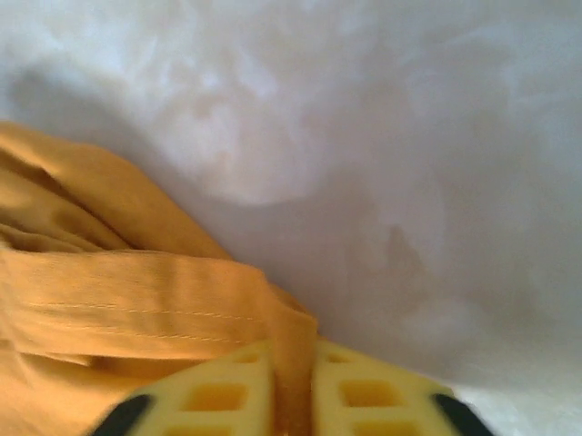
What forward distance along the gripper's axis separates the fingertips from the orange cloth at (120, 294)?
approximately 0.6 inches
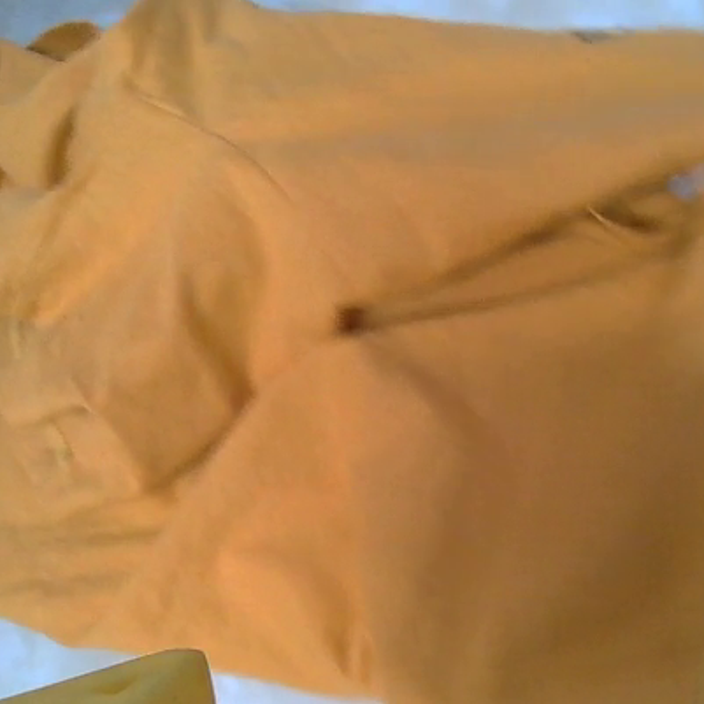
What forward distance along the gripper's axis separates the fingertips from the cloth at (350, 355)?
approximately 5.6 inches
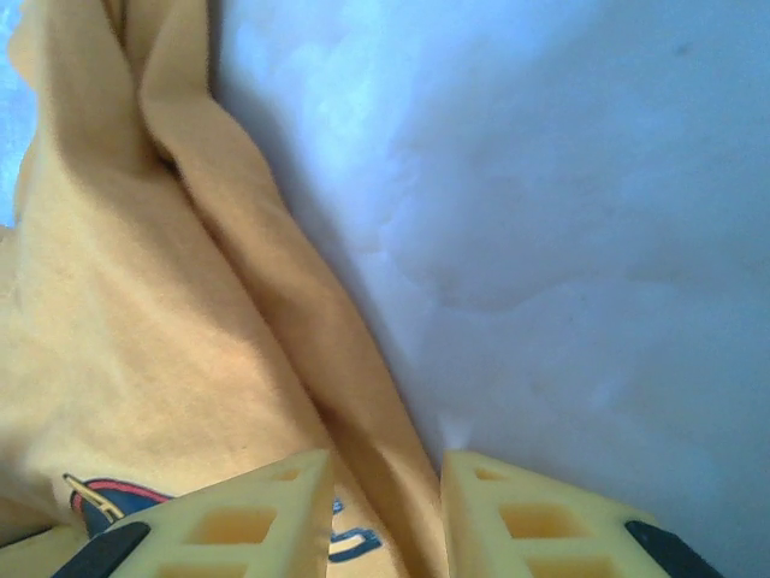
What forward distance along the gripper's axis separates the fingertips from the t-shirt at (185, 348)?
approximately 1.0 inches
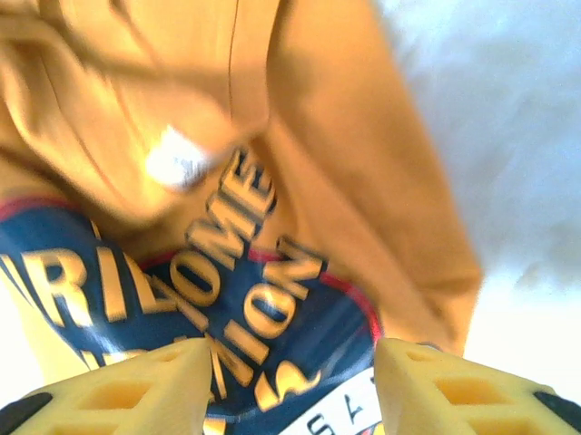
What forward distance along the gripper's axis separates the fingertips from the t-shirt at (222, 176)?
approximately 2.7 inches
